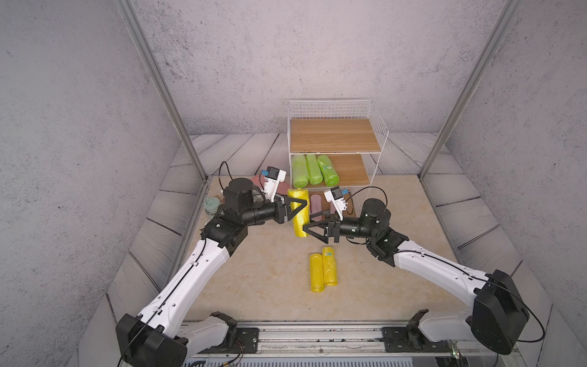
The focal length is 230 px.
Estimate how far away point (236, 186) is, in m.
0.54
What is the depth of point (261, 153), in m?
1.16
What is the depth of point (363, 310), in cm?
81.2
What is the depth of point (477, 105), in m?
0.89
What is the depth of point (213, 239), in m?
0.50
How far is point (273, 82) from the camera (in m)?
0.91
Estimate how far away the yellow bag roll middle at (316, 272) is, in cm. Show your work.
Physical size ≈ 14.1 cm
Endpoints: (316, 252), (317, 292)
Size in pixels = sqrt((317 - 316)^2 + (292 - 252)^2) = 40 px
Depth = focal length * physical size / size in pixels = 230 * 14.1 / 40 = 81.1 cm
